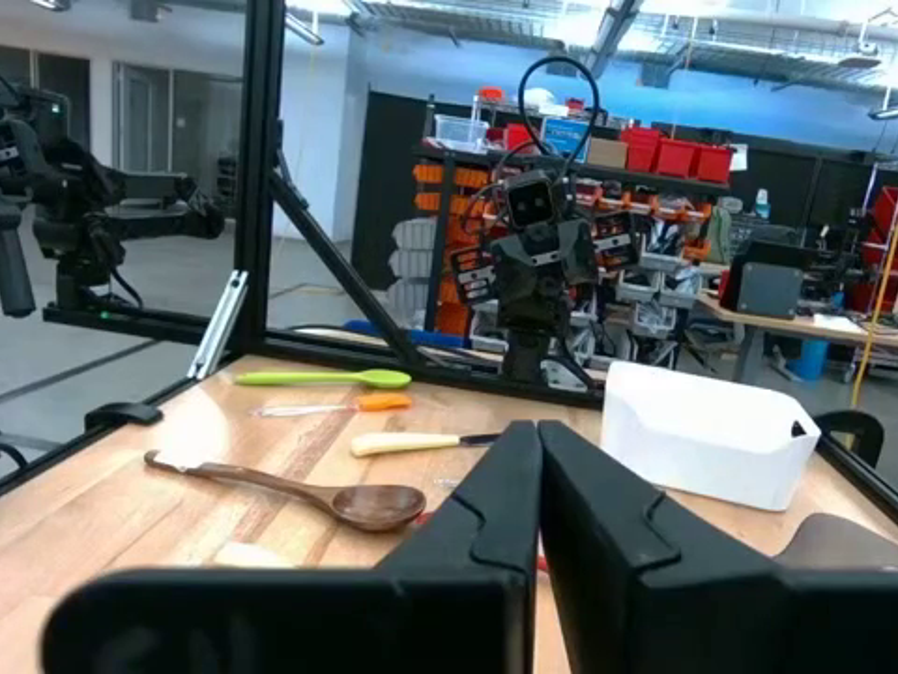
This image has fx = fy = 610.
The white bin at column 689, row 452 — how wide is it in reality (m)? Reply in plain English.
For the white bin at column 689, row 452, the width is 0.175 m.
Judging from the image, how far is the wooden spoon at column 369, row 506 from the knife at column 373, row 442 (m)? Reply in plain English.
The distance separating the wooden spoon at column 369, row 506 and the knife at column 373, row 442 is roughly 0.126 m.
